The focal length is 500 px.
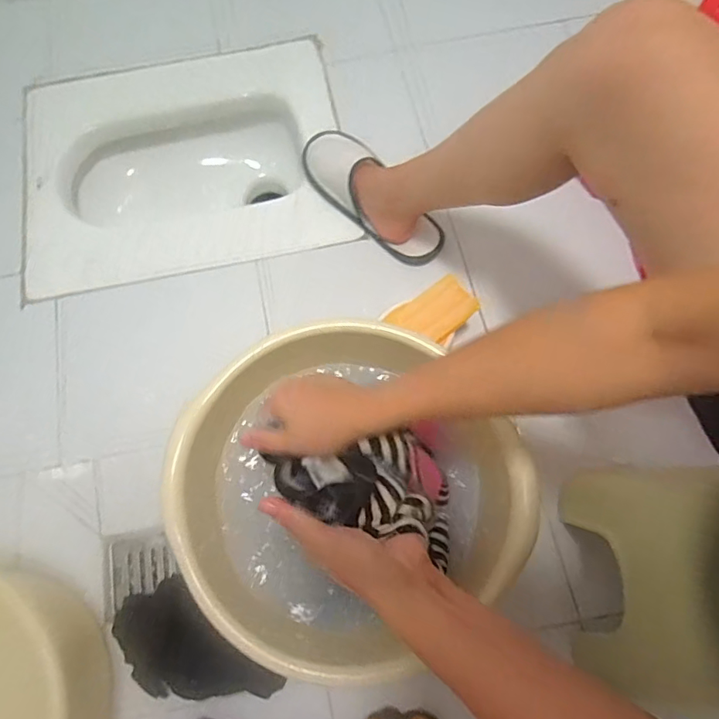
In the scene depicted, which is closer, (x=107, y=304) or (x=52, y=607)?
(x=52, y=607)

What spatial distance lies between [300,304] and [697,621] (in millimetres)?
563

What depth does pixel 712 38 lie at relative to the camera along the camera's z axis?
362 mm

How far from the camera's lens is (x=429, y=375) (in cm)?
37.8

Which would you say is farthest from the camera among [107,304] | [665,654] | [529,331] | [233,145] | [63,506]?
[233,145]

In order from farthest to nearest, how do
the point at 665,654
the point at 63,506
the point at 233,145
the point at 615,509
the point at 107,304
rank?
the point at 233,145 → the point at 107,304 → the point at 63,506 → the point at 615,509 → the point at 665,654

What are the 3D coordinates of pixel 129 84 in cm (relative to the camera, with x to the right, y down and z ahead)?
(-40.0, -47.8, 84.0)

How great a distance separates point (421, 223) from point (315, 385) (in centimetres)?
42.8

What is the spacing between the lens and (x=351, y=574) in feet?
1.115

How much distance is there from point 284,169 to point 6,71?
521 millimetres

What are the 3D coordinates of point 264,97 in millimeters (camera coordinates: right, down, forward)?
(-170, -466, 875)

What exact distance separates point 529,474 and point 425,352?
0.505 feet

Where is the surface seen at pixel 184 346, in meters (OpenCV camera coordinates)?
(-0.262, -0.019, 0.733)

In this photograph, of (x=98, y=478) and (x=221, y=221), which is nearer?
(x=98, y=478)

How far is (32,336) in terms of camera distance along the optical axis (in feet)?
2.313

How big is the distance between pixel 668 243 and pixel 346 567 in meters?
0.333

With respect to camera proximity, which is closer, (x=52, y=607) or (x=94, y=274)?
(x=52, y=607)

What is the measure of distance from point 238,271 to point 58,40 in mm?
611

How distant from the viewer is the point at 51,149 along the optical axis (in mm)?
793

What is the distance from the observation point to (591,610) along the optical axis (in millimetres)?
619

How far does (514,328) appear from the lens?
13.63 inches

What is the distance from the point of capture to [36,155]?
0.785 meters

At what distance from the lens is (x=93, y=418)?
2.225 feet
